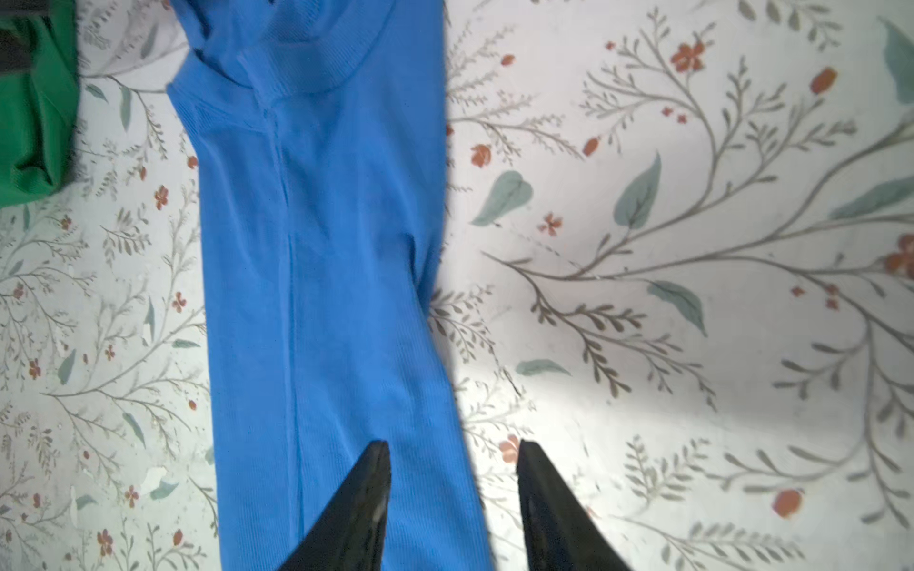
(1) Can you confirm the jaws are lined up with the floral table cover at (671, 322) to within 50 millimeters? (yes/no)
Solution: No.
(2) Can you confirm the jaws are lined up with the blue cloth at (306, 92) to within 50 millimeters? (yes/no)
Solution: No.
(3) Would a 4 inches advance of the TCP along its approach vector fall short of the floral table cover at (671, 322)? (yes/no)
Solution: No.
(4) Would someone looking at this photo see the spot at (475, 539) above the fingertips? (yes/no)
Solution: No.
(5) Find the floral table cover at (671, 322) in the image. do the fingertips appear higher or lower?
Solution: Lower.
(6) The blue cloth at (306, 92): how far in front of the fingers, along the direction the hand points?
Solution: 5.5 inches.
